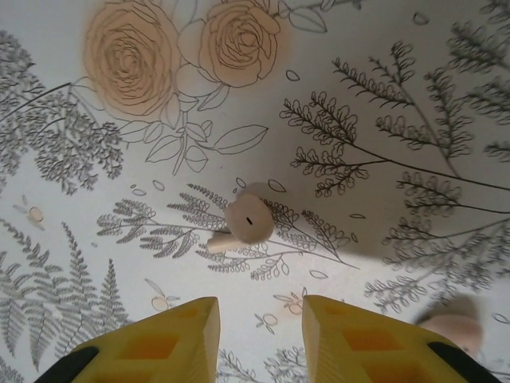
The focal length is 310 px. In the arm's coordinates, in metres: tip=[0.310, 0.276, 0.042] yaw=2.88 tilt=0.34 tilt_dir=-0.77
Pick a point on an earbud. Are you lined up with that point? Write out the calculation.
Earbud: at (247, 219)
Going straight down, the gripper lands at: (281, 265)
Gap right in the picture ≈ -0.010 m
Gap up in the picture ≈ 0.021 m
Picture right, in the arm's axes = (cos(yaw), sin(yaw)) = (cos(2.88), sin(2.88)) = (-0.966, 0.259)
Picture up, in the arm's axes = (-sin(yaw), cos(yaw)) = (-0.259, -0.966)
Move = gap right · picture right + gap up · picture up = -0.010 · (-0.966, 0.259) + 0.021 · (-0.259, -0.966) = (0.004, -0.023) m
Goal = tip + move = (0.310, 0.276) + (0.004, -0.023) = (0.314, 0.253) m
Distance to move = √(0.004² + (-0.023)²) = 0.023 m
Lined up (within 0.02 m)? 0.023 ≥ 0.02, so no
